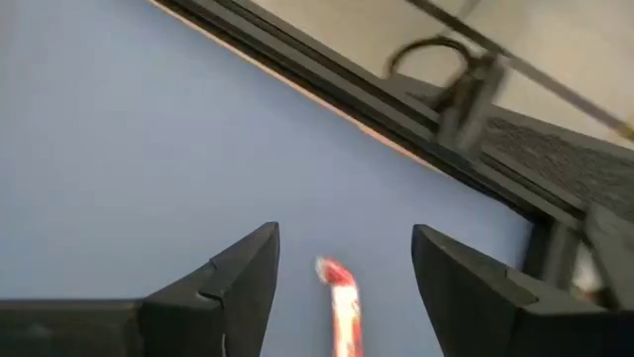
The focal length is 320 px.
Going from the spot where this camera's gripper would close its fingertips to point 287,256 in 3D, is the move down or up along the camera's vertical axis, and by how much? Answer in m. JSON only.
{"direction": "down", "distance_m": 0.021}

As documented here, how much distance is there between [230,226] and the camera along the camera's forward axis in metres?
0.165

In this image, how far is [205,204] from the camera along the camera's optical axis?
16.5cm

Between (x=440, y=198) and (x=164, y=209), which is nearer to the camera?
(x=164, y=209)

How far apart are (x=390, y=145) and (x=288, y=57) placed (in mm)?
79

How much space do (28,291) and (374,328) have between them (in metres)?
0.161

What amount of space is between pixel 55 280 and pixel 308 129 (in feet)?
0.466

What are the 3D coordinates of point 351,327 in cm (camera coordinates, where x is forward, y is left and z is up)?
(15.7, -1.6, -7.2)

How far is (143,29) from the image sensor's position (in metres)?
0.182

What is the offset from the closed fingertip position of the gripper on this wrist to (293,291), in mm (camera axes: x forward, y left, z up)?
(53, 23, -38)

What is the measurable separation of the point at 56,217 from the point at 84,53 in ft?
0.292

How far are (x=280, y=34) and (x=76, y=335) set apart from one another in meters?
0.178

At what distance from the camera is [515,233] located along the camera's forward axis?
0.196 m

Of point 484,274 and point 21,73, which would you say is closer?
point 484,274

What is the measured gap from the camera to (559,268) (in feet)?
0.593

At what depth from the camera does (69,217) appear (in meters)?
0.151

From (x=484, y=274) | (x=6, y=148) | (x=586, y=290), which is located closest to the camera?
(x=484, y=274)

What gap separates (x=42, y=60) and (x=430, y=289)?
0.212 meters

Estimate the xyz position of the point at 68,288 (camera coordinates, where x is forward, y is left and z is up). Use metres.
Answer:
(0.143, 0.113, -0.049)

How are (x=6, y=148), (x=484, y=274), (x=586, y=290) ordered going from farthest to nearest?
1. (x=586, y=290)
2. (x=6, y=148)
3. (x=484, y=274)

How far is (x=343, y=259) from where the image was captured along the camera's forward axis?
0.563 feet

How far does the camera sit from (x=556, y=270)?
0.180m

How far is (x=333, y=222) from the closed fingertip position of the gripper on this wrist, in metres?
0.067

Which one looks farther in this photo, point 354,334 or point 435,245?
point 354,334

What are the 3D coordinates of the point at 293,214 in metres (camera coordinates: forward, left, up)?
(0.173, 0.013, -0.019)

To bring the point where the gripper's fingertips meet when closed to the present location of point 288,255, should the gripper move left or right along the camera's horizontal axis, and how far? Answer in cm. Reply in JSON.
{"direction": "left", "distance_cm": 2.6}

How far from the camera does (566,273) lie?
18.0 cm
